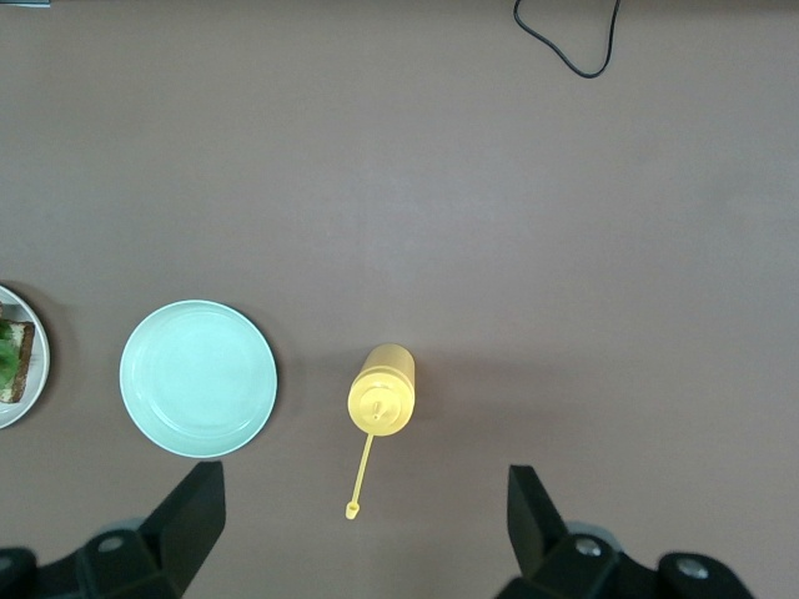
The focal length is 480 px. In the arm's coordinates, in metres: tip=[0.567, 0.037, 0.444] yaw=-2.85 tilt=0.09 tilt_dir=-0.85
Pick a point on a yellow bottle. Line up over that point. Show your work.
Yellow bottle: at (381, 399)
Spot straight below the gripper: (404, 337)
Gap right in the picture ≈ -0.018 m
Gap up in the picture ≈ -0.039 m
Picture right, in the arm's axes = (cos(yaw), sin(yaw)) = (cos(-2.85), sin(-2.85)) = (-0.958, -0.287)
Picture up, in the arm's axes = (-sin(yaw), cos(yaw)) = (0.287, -0.958)
Move = gap right · picture right + gap up · picture up = -0.018 · (-0.958, -0.287) + (-0.039) · (0.287, -0.958) = (0.006, 0.043) m
Goal = tip + move = (0.567, 0.037) + (0.006, 0.043) = (0.573, 0.080) m
Distance to move = √(0.006² + 0.043²) = 0.043 m
Lined up before the move (within 0.02 m)? 0.043 ≥ 0.02, so no
